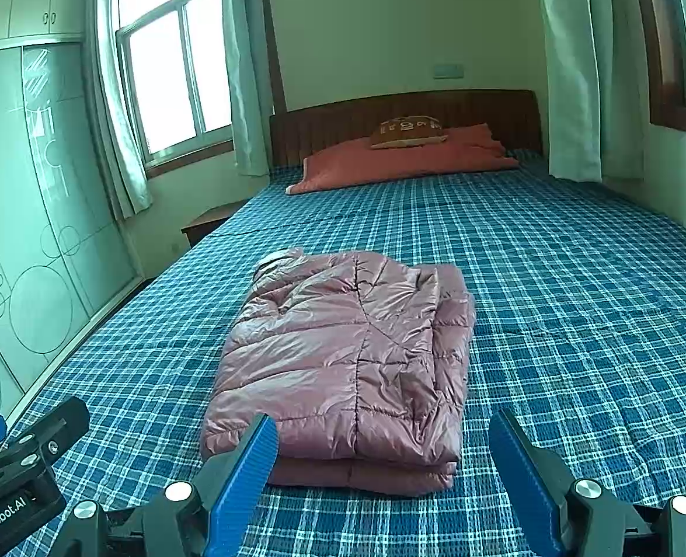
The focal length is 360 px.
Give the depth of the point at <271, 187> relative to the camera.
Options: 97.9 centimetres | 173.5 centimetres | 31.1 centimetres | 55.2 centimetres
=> 173.5 centimetres
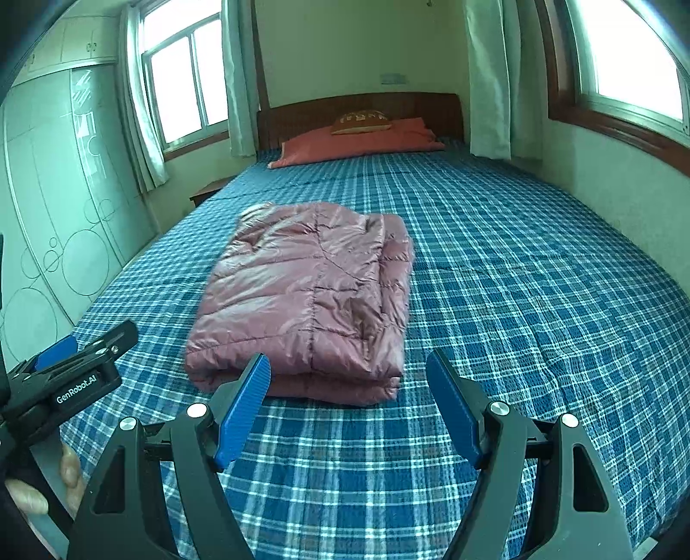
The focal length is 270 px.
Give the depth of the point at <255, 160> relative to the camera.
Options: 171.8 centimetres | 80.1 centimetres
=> 171.8 centimetres
